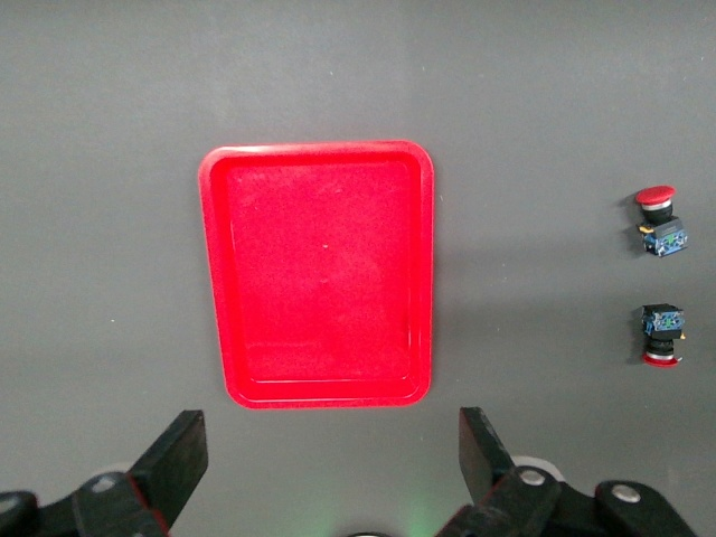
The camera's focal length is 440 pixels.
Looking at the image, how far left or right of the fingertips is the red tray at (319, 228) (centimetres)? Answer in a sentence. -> With respect to the gripper tips, the lateral displacement of the red tray at (319, 228) is 4 cm left.
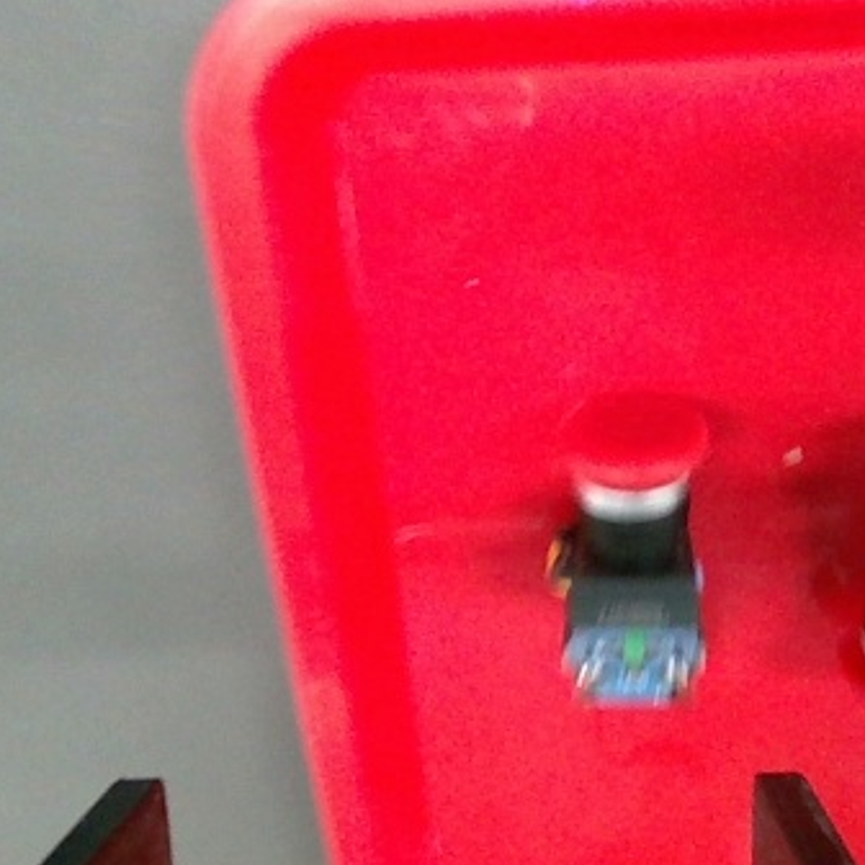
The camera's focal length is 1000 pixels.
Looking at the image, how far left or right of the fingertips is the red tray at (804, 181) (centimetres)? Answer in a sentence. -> With respect to the gripper tips, the lateral displacement of the red tray at (804, 181) is 7 cm right.
